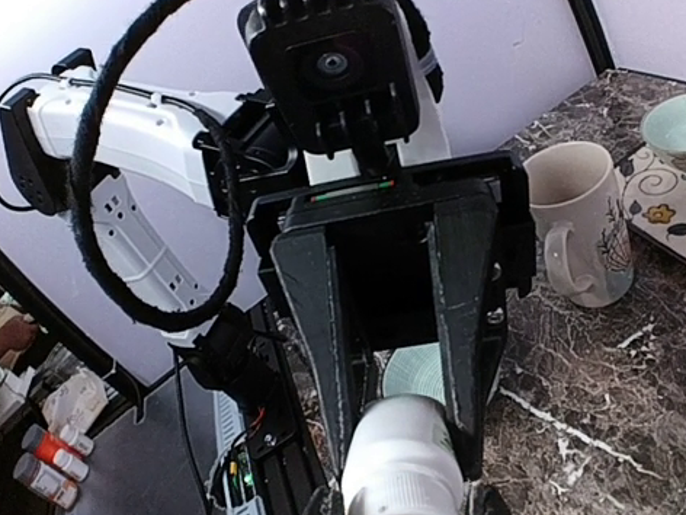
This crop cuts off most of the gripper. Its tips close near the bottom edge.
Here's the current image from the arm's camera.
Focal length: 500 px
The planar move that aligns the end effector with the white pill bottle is 0.0 centimetres left and 1.0 centimetres up.
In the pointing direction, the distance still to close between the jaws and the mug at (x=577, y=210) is 29.0 centimetres.
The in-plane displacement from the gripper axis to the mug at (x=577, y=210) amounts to 13.4 centimetres right and 4.1 centimetres down.
